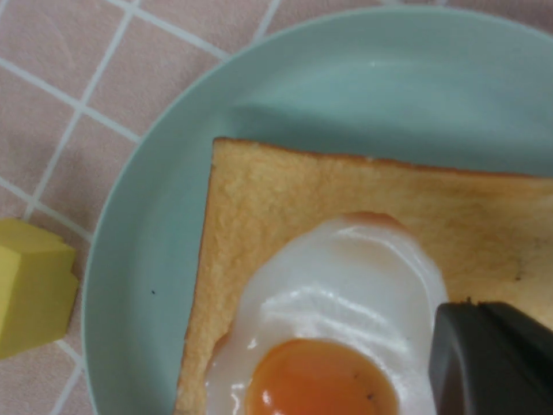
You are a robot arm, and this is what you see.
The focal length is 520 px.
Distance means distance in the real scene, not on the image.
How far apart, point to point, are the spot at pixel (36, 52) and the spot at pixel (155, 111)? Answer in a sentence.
The distance from the spot at pixel (36, 52) to the spot at pixel (155, 111) is 5.5 centimetres.
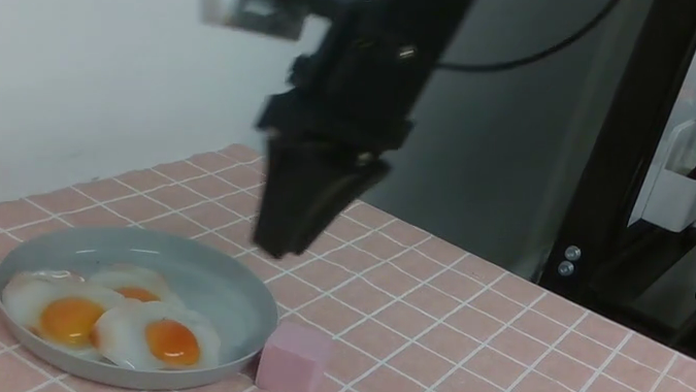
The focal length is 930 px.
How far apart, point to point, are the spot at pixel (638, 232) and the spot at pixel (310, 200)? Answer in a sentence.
The distance from the spot at pixel (638, 232) to the spot at pixel (310, 200) is 78.8 centimetres.
